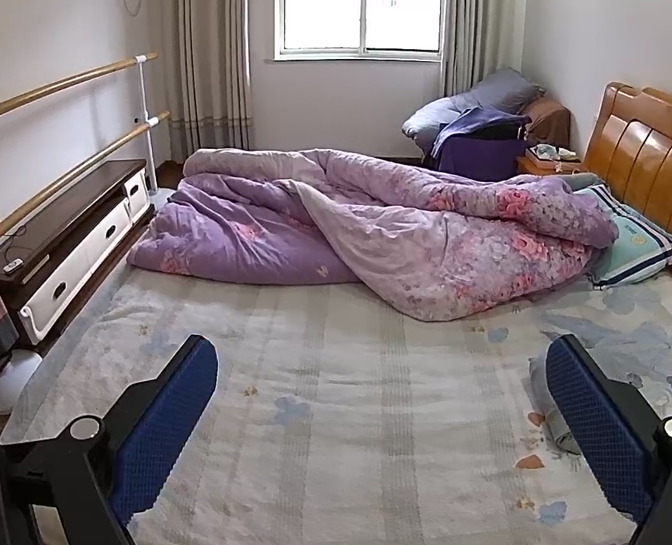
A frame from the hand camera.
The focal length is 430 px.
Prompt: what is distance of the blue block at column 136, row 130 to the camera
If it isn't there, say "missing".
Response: missing

Prompt: What is the distance between the camera and the surface at column 128, row 14?
Response: Approx. 2.80 m.

Prompt: Find the depth of the surface at column 461, row 437.
Response: Approx. 0.85 m.

Prompt: Locate a low cabinet with one point. If it isn't there, say "missing".
Response: column 79, row 224

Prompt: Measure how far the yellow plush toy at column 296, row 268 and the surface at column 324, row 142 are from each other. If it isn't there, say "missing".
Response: missing

